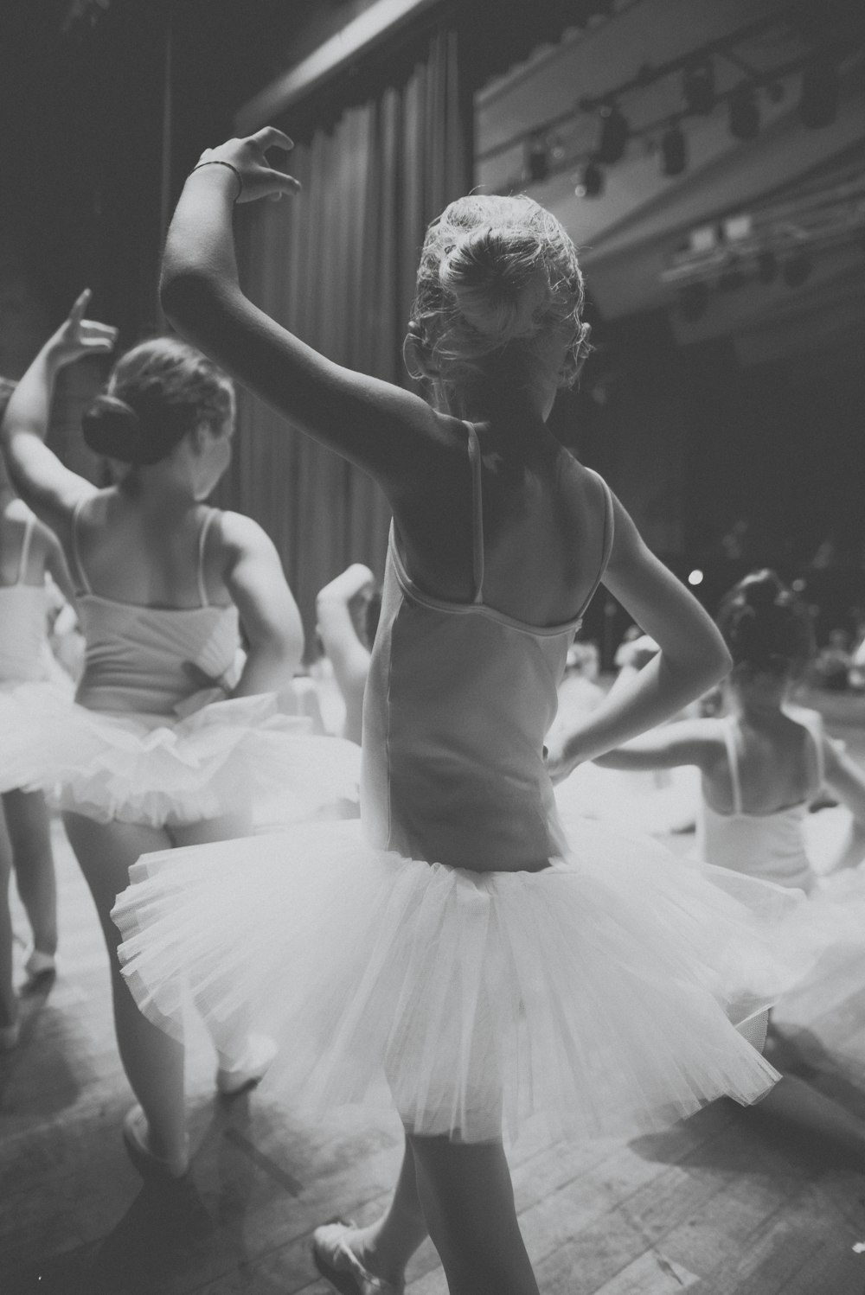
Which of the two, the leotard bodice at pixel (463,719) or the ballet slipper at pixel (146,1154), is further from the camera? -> The ballet slipper.
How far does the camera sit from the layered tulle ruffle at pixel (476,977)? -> 110 centimeters.
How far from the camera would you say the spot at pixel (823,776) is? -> 208 centimeters.
